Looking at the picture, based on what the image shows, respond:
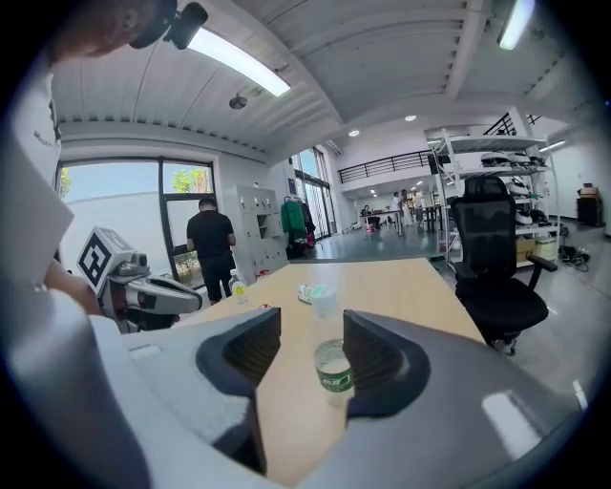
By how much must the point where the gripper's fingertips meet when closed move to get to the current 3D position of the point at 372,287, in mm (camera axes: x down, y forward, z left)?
(126, 439, -256)

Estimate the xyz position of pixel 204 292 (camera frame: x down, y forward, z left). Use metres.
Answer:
(0.710, 1.759, 1.539)

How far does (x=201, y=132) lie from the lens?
1.596 meters

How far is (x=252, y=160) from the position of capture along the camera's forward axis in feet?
8.572

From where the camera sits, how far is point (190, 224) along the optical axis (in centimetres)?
118.9

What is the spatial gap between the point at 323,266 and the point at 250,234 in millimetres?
1547

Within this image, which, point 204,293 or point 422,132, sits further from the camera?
point 422,132

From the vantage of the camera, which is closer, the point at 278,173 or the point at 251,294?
the point at 251,294

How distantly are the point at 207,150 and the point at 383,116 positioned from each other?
9.290ft

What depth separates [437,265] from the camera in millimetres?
1645

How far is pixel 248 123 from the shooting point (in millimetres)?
1772

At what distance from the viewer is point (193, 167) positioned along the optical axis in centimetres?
186.0

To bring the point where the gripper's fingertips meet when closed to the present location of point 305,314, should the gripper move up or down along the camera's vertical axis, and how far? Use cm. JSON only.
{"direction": "down", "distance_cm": 18.7}

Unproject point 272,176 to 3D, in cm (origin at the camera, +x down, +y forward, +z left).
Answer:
(-156.1, 310.2, 89.1)

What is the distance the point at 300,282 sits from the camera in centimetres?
74.5

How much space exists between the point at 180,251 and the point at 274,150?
2.579m

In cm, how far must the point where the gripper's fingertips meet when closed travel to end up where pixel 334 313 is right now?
6.4

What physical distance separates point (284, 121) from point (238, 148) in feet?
3.257

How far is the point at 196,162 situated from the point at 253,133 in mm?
1105

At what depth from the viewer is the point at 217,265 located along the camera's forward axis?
1.341 meters

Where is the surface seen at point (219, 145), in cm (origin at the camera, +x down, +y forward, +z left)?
(-164.1, 190.4, 153.8)

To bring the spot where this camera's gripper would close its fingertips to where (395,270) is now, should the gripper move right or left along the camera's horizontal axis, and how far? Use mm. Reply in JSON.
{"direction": "right", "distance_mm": 425}

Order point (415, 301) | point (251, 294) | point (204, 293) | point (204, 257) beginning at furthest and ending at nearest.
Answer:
point (204, 293) > point (204, 257) > point (251, 294) > point (415, 301)

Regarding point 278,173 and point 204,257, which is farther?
point 278,173

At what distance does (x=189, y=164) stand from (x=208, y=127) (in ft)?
2.261

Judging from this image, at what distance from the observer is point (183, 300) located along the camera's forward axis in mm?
145

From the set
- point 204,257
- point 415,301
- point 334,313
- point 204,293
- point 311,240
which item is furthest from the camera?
point 311,240
